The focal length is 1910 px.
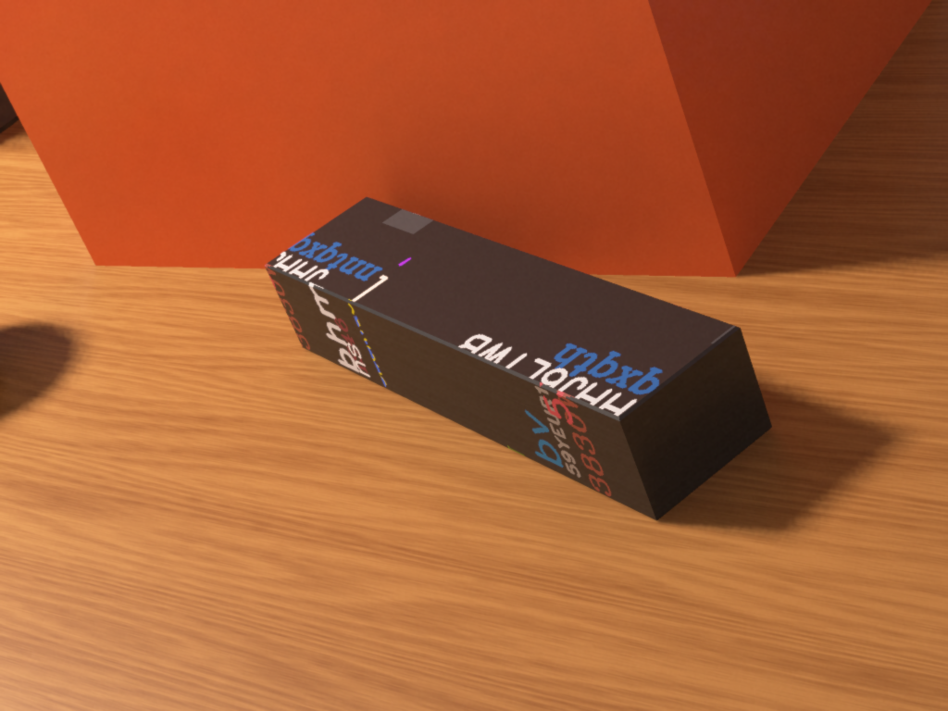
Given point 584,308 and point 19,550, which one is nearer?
point 584,308

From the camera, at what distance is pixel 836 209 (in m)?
0.63

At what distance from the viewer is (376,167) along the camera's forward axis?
672 mm

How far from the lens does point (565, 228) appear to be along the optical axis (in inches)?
25.33

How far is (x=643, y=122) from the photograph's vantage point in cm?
59.8

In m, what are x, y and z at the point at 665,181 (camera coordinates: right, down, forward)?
(0.061, -0.055, 0.608)

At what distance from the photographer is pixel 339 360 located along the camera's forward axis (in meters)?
0.65

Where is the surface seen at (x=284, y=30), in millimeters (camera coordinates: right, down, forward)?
(-65, -111, 653)

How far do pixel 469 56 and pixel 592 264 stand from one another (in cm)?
8.3

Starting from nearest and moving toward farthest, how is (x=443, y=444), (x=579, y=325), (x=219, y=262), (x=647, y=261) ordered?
(x=579, y=325)
(x=443, y=444)
(x=647, y=261)
(x=219, y=262)

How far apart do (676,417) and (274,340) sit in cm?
21.2

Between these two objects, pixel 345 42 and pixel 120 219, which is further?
pixel 120 219

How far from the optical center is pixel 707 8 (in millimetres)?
597

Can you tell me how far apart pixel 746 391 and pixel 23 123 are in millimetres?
356

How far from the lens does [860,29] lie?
68.5 centimetres

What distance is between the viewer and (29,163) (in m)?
0.92

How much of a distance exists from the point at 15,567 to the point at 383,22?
0.703 feet
